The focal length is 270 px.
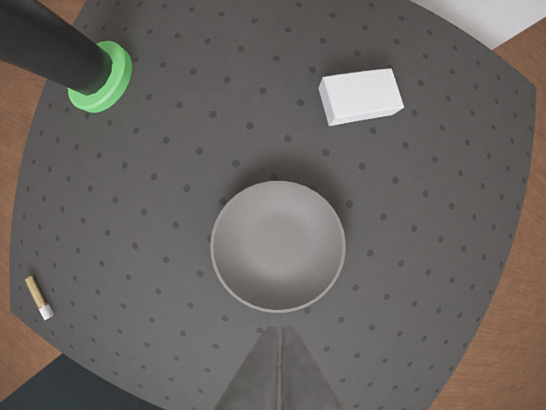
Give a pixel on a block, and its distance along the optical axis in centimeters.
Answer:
[360,96], 23.4 centimeters

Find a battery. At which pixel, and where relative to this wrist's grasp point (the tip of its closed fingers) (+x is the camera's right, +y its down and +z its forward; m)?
(38, 297), offset (-0.335, 0.080, 0.174)

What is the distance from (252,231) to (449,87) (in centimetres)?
28.9

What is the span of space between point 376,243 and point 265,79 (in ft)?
0.686

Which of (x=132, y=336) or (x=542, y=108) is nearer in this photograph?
(x=132, y=336)

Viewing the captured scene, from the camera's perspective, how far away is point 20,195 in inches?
10.95

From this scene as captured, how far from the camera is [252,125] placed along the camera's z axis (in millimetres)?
269

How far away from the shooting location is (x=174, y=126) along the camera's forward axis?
0.887 ft

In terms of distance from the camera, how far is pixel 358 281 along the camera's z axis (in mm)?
277

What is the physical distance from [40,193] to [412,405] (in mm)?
606

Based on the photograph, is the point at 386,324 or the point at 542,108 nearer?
the point at 386,324

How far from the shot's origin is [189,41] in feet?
0.867

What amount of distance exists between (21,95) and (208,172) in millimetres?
1433

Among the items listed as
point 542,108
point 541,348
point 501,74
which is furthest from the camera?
point 541,348

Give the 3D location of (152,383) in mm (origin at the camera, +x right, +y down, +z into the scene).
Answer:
(-163, 241, 289)

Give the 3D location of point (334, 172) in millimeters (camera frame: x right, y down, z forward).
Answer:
(63, -32, 271)

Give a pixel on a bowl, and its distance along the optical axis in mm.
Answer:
(277, 246), 272 mm

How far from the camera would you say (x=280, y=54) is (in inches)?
10.39

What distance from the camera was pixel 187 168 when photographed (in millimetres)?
273

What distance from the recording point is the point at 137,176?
274 millimetres
